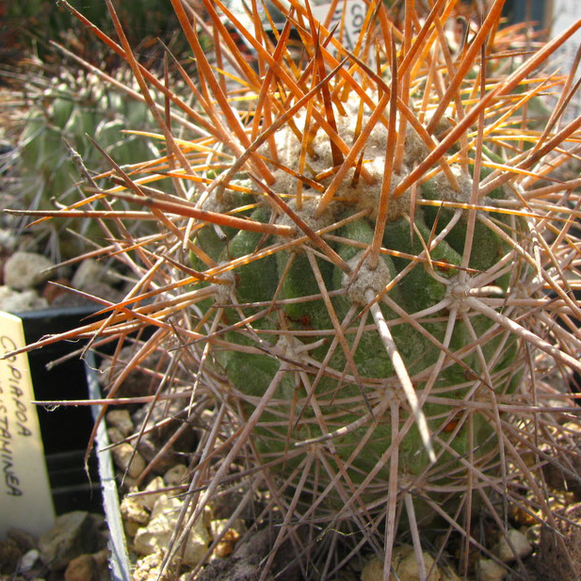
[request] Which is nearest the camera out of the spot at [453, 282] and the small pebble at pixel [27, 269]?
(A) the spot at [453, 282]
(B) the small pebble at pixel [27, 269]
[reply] (A)
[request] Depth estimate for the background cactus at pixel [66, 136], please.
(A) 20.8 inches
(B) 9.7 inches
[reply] (B)
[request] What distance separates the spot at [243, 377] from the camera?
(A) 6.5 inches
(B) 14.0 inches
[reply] (A)
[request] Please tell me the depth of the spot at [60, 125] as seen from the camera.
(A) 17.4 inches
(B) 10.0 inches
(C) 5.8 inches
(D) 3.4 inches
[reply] (B)
